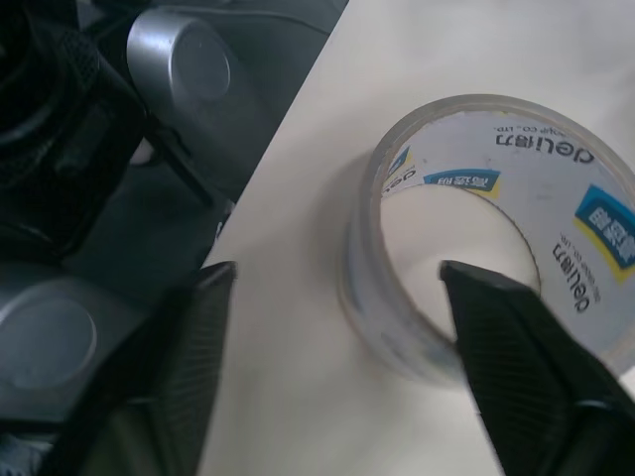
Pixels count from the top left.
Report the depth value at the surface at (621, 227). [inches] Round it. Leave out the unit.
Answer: 5
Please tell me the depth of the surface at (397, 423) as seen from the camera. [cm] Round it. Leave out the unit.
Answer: 12
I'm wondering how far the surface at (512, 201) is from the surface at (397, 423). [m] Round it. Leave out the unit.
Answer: 0.09
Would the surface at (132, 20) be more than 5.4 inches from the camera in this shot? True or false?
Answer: true
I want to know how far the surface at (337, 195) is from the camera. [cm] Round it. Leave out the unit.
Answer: 15
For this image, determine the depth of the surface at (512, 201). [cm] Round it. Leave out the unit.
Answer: 15
